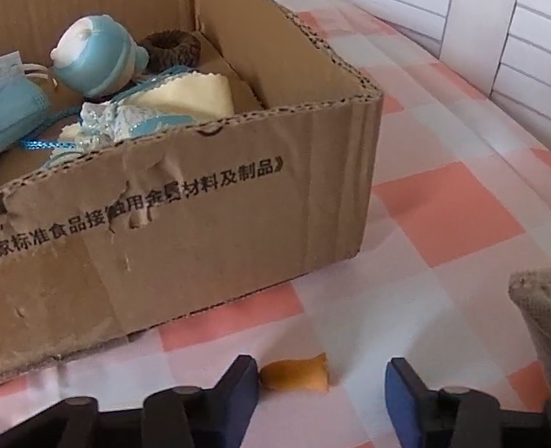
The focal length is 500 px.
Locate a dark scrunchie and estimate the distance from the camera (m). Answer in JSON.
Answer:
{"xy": [173, 48], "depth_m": 0.279}

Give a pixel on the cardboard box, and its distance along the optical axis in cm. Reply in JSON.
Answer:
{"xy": [170, 230], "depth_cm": 14.3}

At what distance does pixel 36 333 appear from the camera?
0.476 ft

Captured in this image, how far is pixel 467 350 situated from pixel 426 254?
0.157 feet

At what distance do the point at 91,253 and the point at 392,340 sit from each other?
10.7cm

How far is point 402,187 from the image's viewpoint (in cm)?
23.0

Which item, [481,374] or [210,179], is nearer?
[210,179]

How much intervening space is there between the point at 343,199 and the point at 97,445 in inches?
4.38

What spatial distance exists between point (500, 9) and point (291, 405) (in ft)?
0.982

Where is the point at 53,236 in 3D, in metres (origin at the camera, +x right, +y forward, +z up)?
(-0.061, 0.126, -0.003)

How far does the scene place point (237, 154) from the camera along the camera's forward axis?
0.134 meters

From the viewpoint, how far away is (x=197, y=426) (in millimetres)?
94

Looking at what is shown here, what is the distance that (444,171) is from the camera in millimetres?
238

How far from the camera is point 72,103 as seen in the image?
0.266m

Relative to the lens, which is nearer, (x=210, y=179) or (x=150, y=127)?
(x=210, y=179)

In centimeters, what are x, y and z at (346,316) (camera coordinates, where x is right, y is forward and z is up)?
(2.6, 17.9, -3.4)

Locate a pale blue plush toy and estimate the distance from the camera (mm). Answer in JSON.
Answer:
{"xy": [97, 55], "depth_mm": 237}

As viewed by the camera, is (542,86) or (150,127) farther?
(542,86)

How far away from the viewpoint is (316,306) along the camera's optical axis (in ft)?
0.600

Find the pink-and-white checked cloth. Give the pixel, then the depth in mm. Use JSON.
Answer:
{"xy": [448, 211], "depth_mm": 218}

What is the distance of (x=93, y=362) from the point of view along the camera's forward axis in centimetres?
16.4
